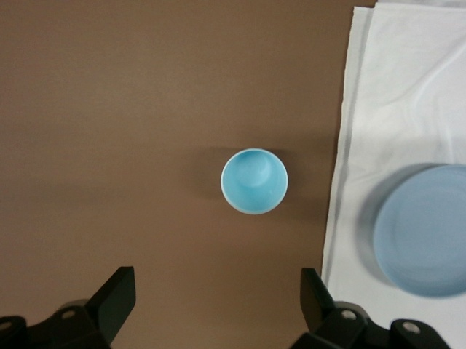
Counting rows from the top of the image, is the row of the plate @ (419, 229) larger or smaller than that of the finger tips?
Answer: The row number is smaller for the plate @ (419, 229).
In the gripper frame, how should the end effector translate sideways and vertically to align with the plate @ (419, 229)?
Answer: The sideways and vertical offset from the gripper's axis to the plate @ (419, 229) is 27.6 centimetres to the right and 3.3 centimetres down.
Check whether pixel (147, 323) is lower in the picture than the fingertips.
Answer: Yes.
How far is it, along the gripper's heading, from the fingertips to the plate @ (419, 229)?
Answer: Ignoring sideways offset, the plate @ (419, 229) is ahead of the fingertips along the approach axis by 23.8 centimetres.
